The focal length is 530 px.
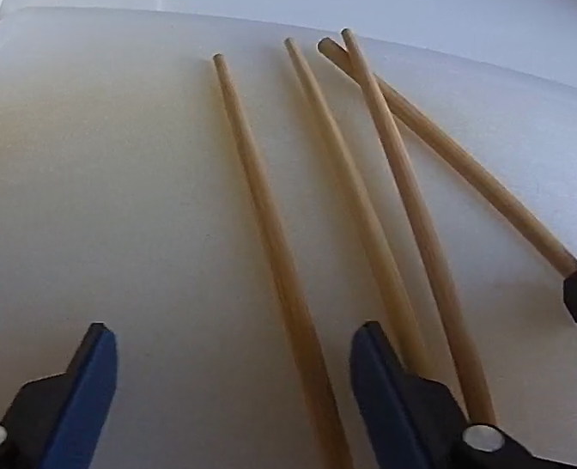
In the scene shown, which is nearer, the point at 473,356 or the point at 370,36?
the point at 473,356

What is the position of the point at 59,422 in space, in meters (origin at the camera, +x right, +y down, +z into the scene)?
(-0.037, 0.032, 0.078)

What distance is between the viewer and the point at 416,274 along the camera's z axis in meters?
0.147

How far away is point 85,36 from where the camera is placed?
205 millimetres

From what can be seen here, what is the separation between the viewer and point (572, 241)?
15.9cm

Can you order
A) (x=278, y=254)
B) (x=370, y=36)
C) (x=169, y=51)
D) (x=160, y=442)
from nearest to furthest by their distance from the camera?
(x=160, y=442)
(x=278, y=254)
(x=169, y=51)
(x=370, y=36)

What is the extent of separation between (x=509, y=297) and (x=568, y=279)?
0.019 metres

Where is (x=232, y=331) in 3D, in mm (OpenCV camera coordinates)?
(-14, 25, 133)

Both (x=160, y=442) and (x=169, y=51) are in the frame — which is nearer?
(x=160, y=442)

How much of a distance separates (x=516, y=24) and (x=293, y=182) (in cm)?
18.6

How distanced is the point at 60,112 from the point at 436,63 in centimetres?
15.3

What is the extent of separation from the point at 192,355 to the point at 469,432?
2.87 inches

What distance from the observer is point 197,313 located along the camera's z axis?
0.135m

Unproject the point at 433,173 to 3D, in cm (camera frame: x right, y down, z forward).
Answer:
(4.8, -2.0, 17.0)

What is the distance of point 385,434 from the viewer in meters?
0.092

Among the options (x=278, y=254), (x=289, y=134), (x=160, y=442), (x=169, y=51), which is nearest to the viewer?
(x=160, y=442)

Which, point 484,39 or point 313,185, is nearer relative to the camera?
point 313,185

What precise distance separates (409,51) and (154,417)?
17.5 cm

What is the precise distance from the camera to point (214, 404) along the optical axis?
0.397ft

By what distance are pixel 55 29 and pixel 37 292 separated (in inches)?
5.37

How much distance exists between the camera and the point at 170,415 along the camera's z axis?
0.388 ft

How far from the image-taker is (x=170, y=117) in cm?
17.7

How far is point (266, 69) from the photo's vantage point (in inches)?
7.74
